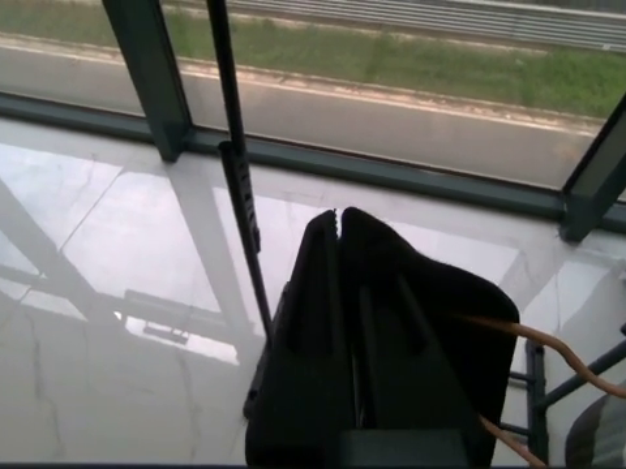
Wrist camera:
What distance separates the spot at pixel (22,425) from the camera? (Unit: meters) 1.03
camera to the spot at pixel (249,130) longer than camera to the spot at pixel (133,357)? Yes
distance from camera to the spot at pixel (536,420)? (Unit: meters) 1.04
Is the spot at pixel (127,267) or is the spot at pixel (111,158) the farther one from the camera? spot at pixel (111,158)
